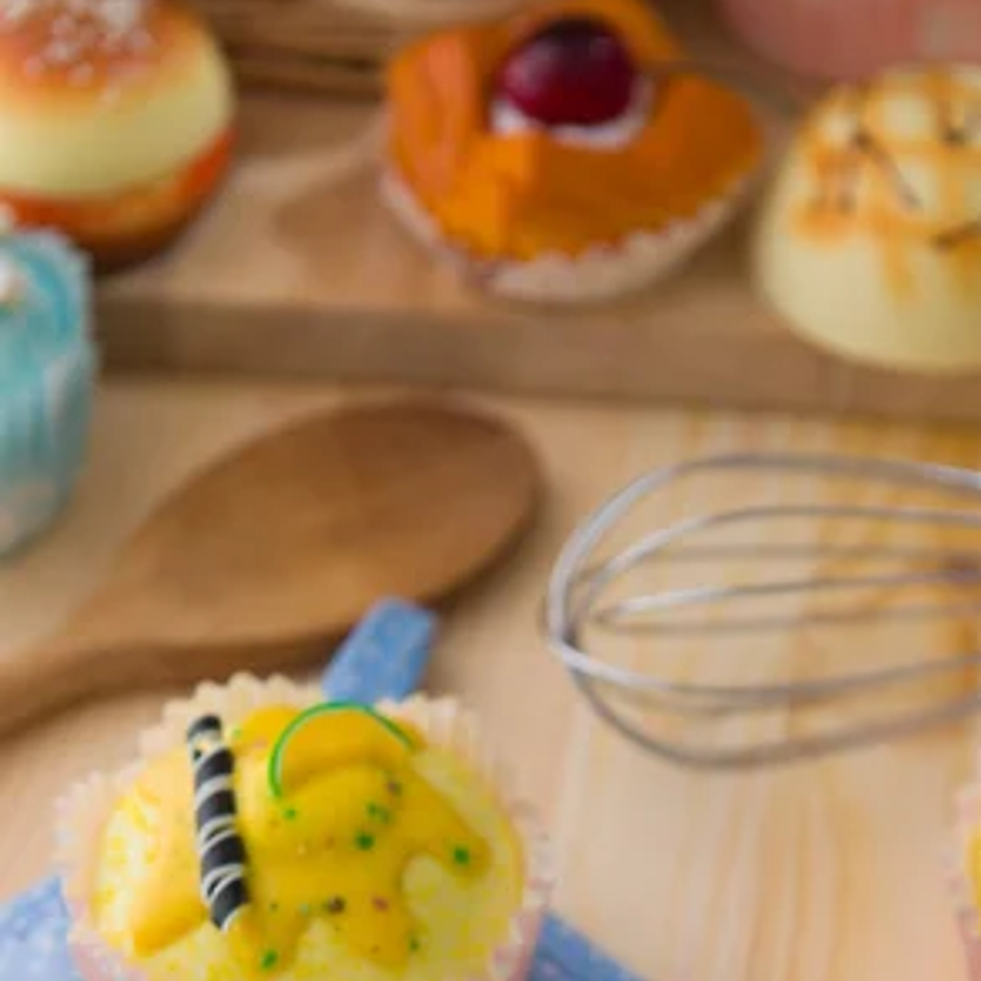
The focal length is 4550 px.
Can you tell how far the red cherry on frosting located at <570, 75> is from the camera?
80 centimetres
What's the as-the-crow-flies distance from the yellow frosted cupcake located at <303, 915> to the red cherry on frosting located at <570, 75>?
20 centimetres
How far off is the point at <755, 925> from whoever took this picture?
74 centimetres
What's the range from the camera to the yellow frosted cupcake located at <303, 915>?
67 centimetres
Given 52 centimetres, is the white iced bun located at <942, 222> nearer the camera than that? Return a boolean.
false
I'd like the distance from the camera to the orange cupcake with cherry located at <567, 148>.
80 centimetres
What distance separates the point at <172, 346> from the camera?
83 centimetres
